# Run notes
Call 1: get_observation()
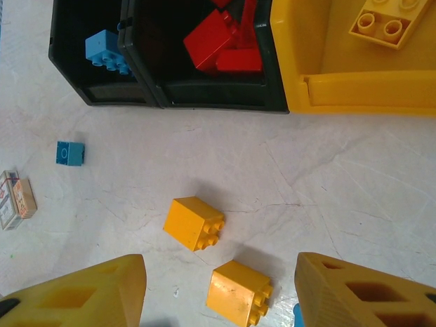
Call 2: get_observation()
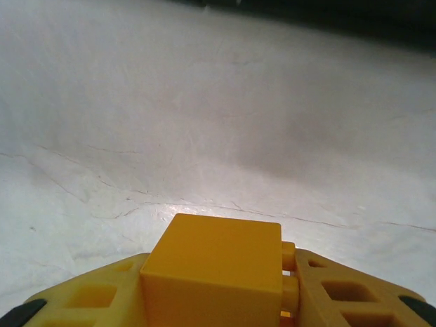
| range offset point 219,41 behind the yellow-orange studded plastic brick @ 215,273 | 6.5 cm |
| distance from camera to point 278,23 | 13.2 cm |
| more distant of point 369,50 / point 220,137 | point 220,137 |
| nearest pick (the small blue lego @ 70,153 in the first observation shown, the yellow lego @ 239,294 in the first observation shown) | the yellow lego |
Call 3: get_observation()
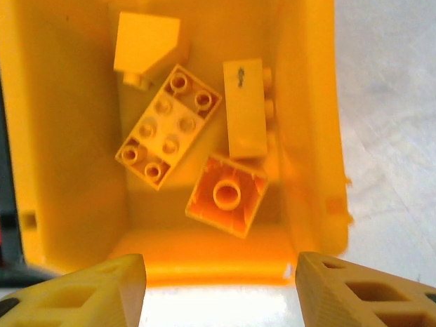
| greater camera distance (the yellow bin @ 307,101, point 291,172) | point 291,172 |
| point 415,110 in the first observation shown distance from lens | 15.1 cm |
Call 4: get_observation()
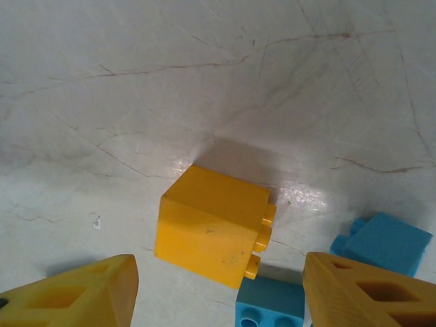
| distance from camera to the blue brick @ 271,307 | 12.8 cm |
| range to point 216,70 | 11.0 cm |
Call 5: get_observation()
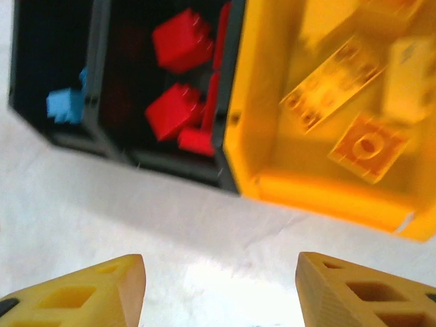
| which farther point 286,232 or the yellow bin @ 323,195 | point 286,232 |
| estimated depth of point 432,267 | 18.9 cm |
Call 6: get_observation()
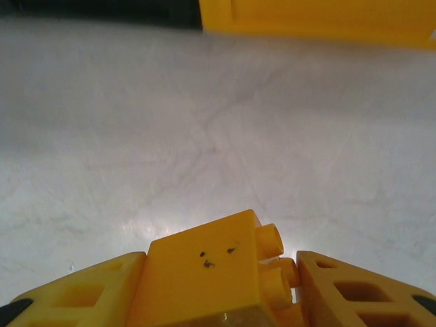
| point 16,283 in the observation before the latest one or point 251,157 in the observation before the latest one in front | point 251,157 in the observation before the latest one |
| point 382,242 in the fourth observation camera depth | 9.6 cm |
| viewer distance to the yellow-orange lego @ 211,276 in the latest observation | 7.0 cm |
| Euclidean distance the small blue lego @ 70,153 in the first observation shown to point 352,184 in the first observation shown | 33.1 cm |
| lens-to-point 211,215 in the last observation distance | 19.3 cm |
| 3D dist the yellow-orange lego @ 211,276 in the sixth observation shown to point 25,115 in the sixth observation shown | 20.8 cm |
